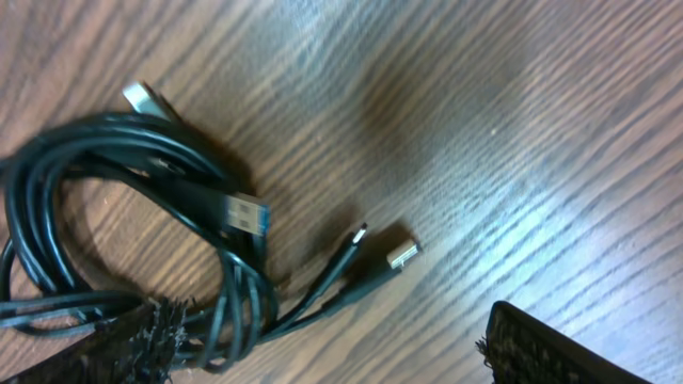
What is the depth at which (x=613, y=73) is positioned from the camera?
114mm

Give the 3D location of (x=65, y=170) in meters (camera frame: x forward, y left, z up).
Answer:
(0.140, 0.111, 0.008)

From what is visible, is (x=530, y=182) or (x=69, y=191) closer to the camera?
(x=530, y=182)

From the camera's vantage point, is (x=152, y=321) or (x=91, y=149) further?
(x=91, y=149)

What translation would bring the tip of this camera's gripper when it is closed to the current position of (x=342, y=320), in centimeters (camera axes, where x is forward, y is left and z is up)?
(7.1, -0.2, -2.8)

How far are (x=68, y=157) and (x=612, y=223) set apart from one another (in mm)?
214

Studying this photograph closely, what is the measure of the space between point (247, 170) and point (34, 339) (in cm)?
17.1

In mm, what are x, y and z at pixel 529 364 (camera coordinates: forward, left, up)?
(76, -43, -39)

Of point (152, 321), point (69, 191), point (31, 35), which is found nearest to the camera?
point (152, 321)

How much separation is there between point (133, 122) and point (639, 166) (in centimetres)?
18.7

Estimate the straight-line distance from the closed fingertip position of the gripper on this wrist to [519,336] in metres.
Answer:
0.045

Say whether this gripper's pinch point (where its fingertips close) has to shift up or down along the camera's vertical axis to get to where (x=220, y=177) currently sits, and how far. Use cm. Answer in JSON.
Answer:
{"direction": "up", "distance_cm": 4.0}

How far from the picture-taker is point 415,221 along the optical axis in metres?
0.142

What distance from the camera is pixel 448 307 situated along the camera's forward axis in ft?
0.514

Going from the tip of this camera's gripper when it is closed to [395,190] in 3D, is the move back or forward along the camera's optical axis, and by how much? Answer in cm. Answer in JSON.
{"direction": "forward", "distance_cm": 4.3}

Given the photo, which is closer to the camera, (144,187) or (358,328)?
(144,187)

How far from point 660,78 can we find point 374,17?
0.317 ft

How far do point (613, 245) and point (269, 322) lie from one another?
15.0 cm

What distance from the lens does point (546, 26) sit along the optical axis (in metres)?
0.111

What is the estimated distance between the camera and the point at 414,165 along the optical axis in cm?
13.3

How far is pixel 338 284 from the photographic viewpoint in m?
0.158

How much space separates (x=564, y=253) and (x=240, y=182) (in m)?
0.135

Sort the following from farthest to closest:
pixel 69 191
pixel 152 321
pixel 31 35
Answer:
pixel 69 191 > pixel 31 35 > pixel 152 321

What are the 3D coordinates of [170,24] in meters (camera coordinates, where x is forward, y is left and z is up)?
(0.123, 0.060, 0.059)

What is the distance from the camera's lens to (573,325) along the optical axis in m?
0.153

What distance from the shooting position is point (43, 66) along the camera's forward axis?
133 millimetres

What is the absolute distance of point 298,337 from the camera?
172 millimetres
